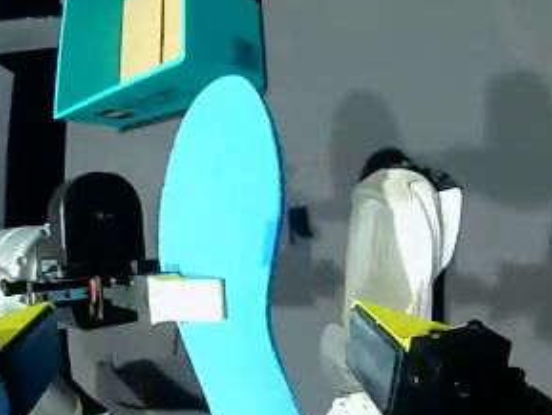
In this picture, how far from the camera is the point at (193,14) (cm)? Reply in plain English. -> It's 41.2 centimetres away.
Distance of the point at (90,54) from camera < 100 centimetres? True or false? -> True
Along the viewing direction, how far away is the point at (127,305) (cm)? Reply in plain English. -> I'd estimate 21.7 centimetres.
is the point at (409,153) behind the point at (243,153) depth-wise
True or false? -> True
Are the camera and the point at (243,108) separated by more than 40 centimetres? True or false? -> False
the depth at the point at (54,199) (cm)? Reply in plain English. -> Somewhere near 25.9 centimetres.
